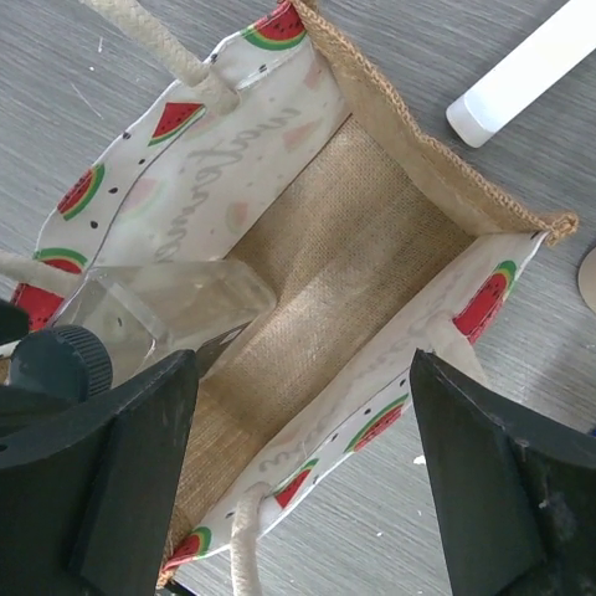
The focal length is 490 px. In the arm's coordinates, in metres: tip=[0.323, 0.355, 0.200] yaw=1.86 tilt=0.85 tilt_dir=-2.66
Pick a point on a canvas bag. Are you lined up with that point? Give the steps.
Canvas bag: at (282, 160)
Where the gripper would land, going straight down: (362, 318)
Gap right in the picture ≈ -0.045 m
Gap up in the picture ≈ 0.098 m
Picture right, in the arm's axes = (cos(yaw), sin(yaw)) = (cos(1.86), sin(1.86)) = (-0.285, 0.958)
Picture up, in the arm's axes = (-sin(yaw), cos(yaw)) = (-0.958, -0.285)
Move = gap right × picture right + gap up × picture up = -0.045 × (-0.285, 0.958) + 0.098 × (-0.958, -0.285) = (-0.081, -0.071) m
Goal = tip + move = (0.323, 0.355) + (-0.081, -0.071) = (0.242, 0.284) m
Distance to move = √((-0.081)² + (-0.071)²) = 0.108 m
Lined up (within 0.02 m)? 0.108 ≥ 0.02, so no
